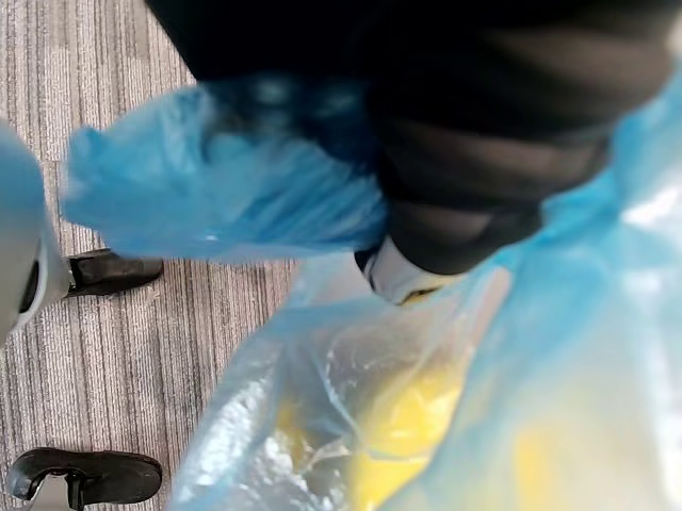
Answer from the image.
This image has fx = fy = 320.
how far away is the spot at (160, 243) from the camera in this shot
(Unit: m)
0.100 meters
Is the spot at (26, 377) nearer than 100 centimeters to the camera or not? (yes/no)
yes
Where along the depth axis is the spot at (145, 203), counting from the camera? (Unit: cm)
8.6 centimeters
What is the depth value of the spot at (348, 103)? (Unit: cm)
6.8 centimeters
